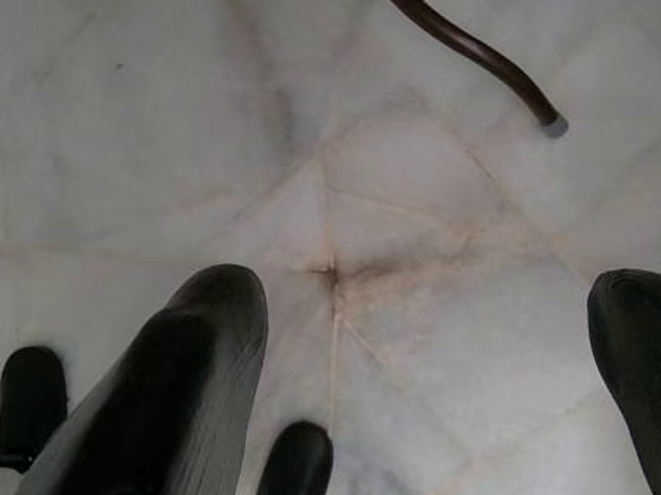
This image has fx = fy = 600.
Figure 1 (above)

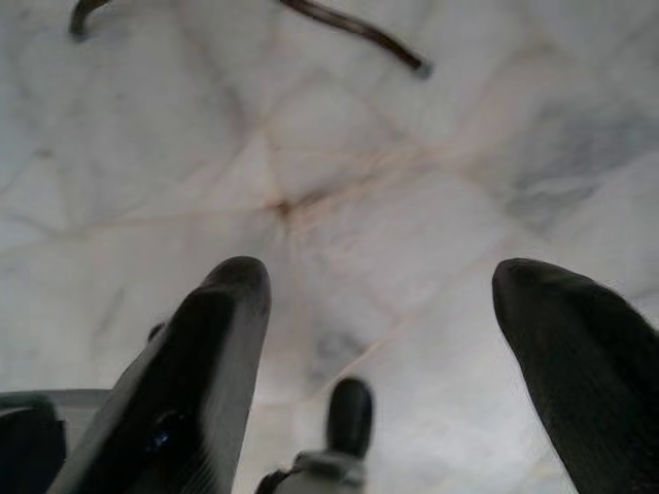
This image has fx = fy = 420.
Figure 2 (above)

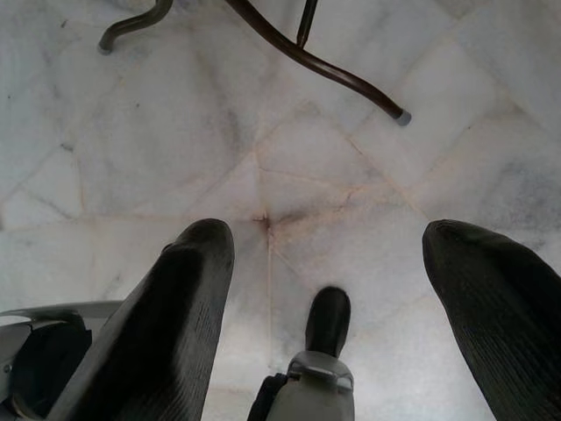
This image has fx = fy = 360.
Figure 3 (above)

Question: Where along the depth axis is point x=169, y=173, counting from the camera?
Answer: approx. 70.2 centimeters

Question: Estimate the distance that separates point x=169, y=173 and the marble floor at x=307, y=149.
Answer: approx. 27.5 centimeters

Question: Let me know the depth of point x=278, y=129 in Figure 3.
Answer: approx. 67.5 centimeters

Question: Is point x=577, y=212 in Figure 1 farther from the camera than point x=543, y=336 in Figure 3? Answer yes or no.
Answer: yes

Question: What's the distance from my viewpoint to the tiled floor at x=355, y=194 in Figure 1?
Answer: approx. 69.0 centimeters

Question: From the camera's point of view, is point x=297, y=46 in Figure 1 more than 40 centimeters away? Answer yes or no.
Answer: yes

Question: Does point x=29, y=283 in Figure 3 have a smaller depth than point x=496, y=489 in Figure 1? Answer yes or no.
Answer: no

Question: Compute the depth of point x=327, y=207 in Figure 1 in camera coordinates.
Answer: approx. 68.9 centimeters

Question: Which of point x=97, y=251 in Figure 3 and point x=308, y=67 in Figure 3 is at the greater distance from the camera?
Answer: point x=97, y=251 in Figure 3

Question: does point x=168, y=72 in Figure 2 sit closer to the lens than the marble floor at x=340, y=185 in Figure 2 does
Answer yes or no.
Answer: no

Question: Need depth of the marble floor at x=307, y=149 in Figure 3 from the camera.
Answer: approx. 66.3 centimeters

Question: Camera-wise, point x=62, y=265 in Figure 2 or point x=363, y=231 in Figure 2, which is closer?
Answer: point x=363, y=231 in Figure 2

